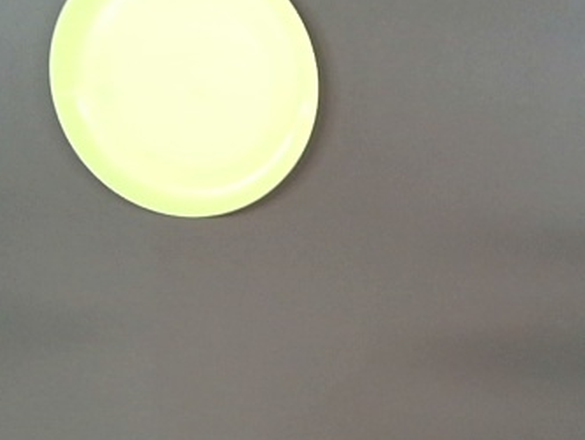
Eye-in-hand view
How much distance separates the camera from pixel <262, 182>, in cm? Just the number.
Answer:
51.5
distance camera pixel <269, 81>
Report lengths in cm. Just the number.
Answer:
50.5
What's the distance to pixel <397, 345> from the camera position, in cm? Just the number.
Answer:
54.6
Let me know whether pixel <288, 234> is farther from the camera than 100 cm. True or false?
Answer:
false
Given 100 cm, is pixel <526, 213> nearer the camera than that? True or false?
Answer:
true
